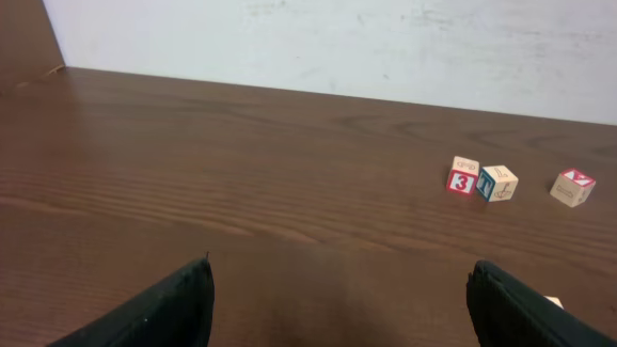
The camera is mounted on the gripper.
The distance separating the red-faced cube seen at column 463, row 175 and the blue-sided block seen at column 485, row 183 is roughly 26 millimeters.
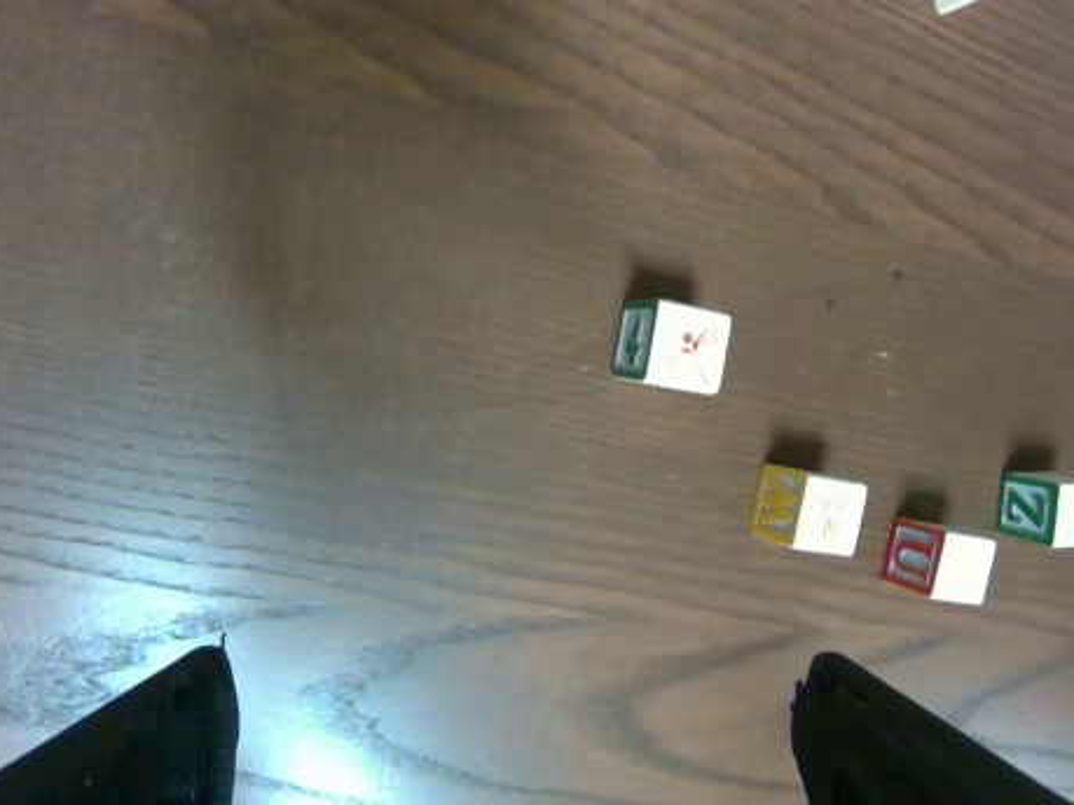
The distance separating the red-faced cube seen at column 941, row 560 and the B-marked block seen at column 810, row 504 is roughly 75 millimeters.
